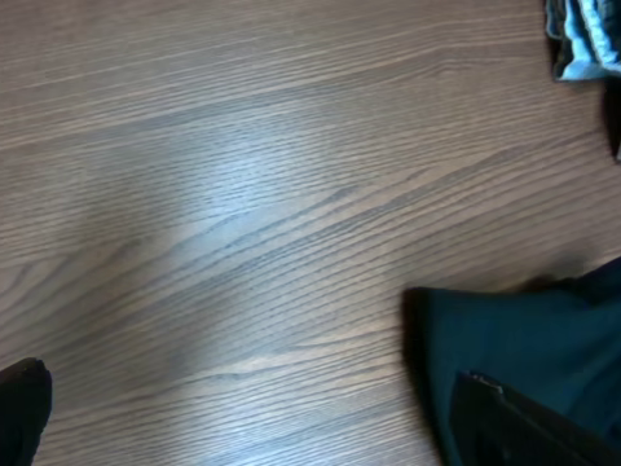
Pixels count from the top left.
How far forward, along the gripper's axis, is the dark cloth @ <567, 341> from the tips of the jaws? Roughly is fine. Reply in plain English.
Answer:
The dark cloth @ <567, 341> is 19 centimeters ahead.
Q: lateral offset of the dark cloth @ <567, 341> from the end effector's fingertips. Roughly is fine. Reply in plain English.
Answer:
25 centimeters to the right or so.
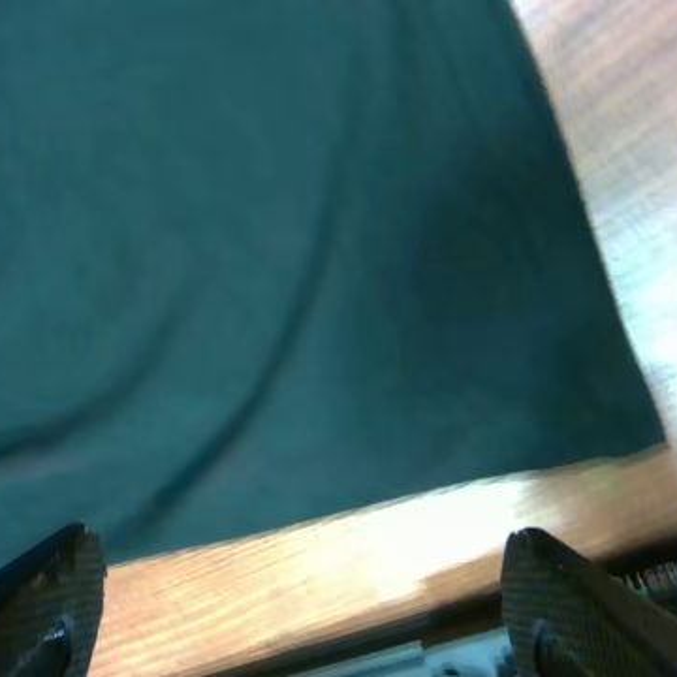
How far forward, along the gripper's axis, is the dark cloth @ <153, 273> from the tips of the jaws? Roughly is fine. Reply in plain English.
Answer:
The dark cloth @ <153, 273> is 16 centimeters ahead.
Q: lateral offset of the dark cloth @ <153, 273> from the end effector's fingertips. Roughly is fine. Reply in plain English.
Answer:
6 centimeters to the left or so.
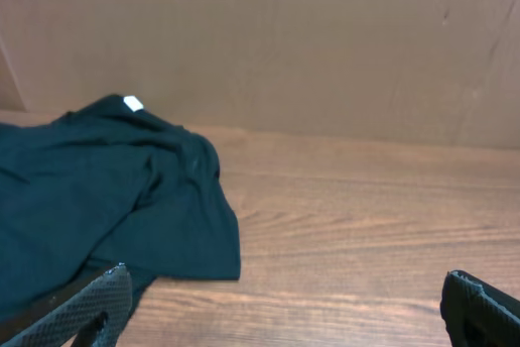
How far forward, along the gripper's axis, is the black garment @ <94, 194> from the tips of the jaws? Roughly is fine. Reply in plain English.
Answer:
The black garment is 23 centimeters ahead.
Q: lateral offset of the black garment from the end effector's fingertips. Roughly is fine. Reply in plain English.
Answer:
21 centimeters to the left or so.
